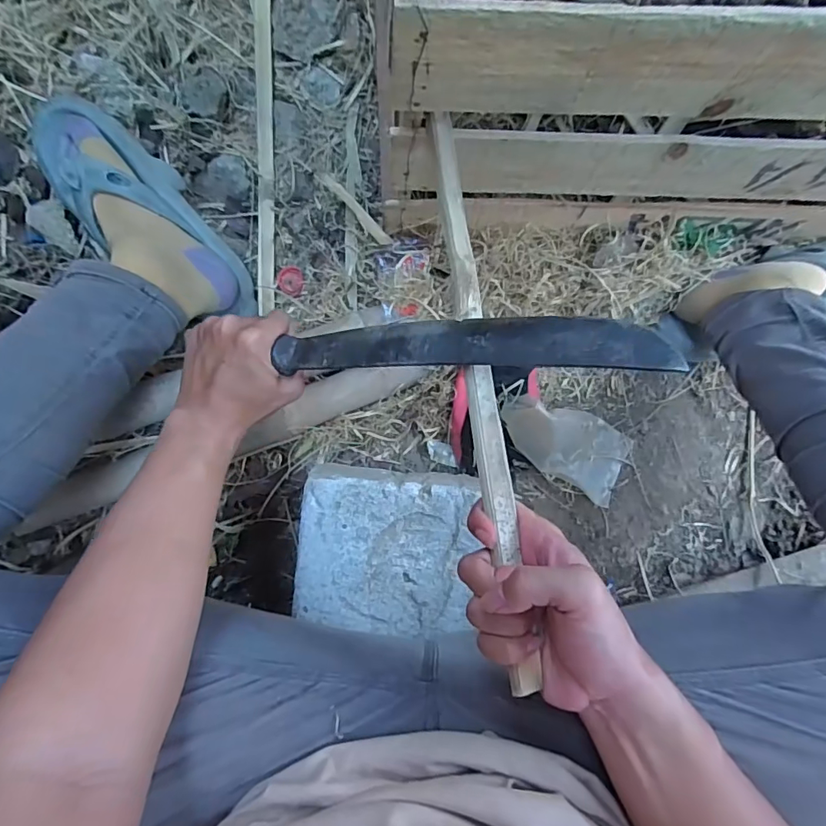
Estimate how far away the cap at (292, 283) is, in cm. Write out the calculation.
Edge pixels: (291, 266), (291, 297)
Real span ~ 3.9 cm
Span in pixels = 297 - 266 = 31 px
Focal length ~ 500 px
Depth = focal length * real span / span in pixels = 500 * 3.9 / 31 = 62.9 cm
